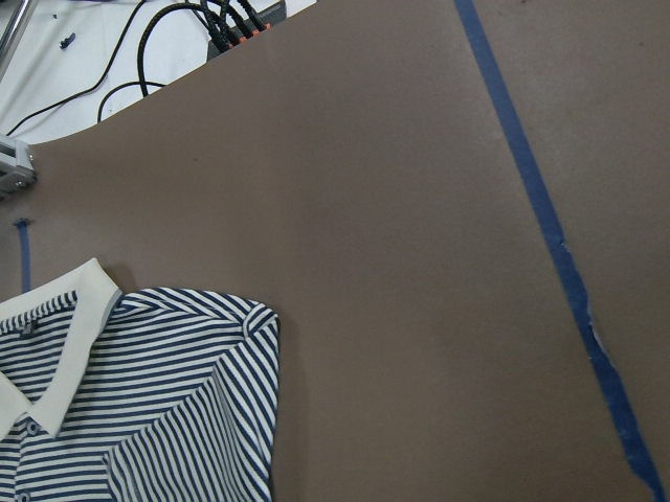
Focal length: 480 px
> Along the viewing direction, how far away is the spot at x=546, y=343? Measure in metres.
about 0.251 m
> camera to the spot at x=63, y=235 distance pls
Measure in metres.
about 0.410 m
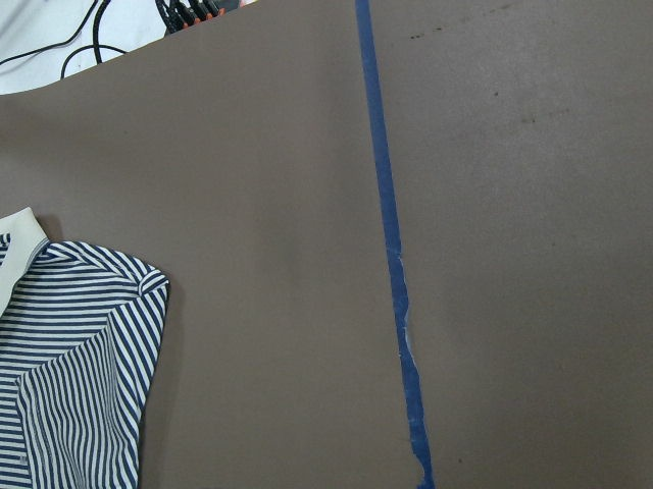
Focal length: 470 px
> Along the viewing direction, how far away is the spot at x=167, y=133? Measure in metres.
about 0.384 m
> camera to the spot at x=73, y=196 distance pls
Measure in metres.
about 0.410 m
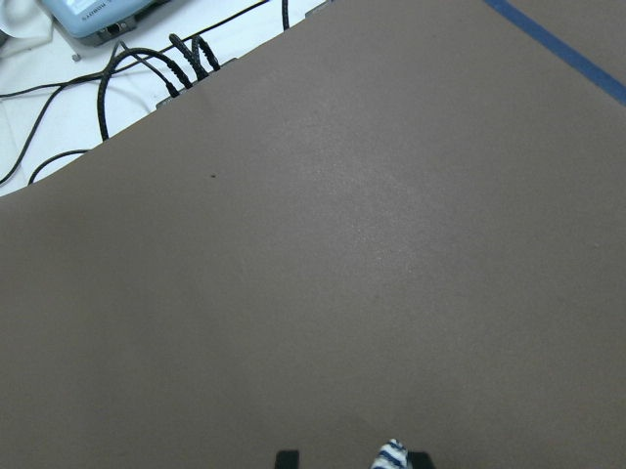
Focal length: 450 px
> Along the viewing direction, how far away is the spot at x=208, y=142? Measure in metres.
about 0.295 m
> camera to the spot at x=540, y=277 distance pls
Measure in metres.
about 0.215 m
